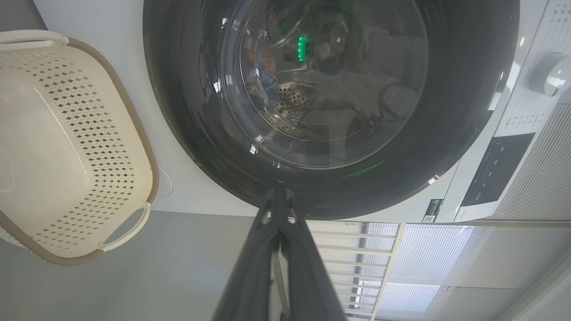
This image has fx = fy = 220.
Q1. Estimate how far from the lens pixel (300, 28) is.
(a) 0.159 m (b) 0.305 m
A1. (b)

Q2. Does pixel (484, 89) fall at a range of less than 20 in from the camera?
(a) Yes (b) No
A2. (a)

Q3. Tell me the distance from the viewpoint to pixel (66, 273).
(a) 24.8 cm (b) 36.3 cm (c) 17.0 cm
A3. (b)

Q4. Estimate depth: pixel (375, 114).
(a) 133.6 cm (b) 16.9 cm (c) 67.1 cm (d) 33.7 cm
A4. (d)

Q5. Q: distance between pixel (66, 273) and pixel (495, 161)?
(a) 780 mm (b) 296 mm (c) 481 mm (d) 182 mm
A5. (a)

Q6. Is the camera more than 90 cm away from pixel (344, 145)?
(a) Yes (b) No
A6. (b)

